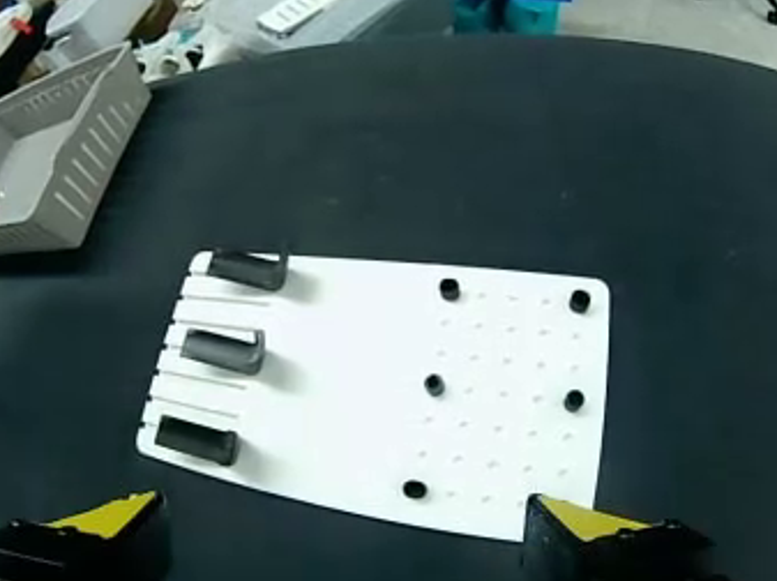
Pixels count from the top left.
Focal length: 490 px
Q: Does a 4.2 in opening suffice to grasp the board across its width? Yes or no?
A: no
Q: What distance separates the board from the camera? Measure in inches. Roughly is fine.
A: 11
